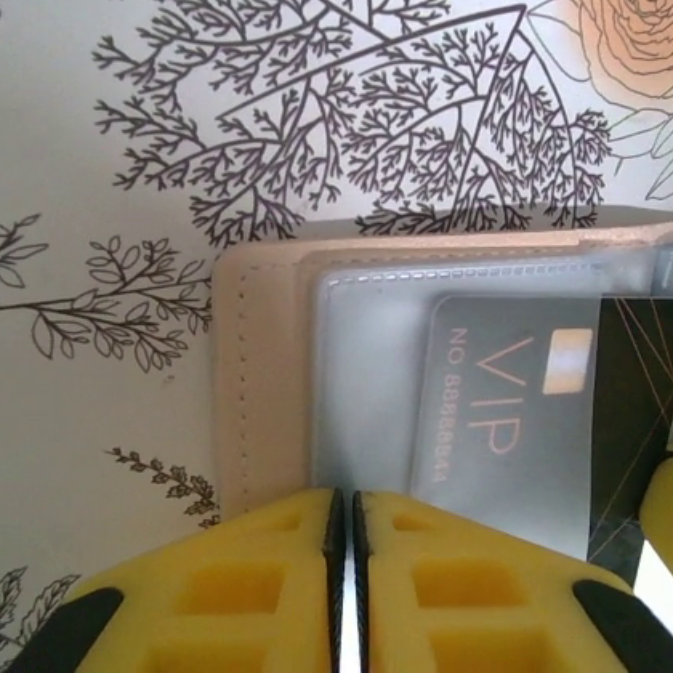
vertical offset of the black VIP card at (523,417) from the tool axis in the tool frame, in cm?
up 0.9 centimetres
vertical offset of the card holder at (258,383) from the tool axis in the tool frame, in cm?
up 2.1 centimetres
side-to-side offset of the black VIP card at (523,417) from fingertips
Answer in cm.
right 2.9 centimetres
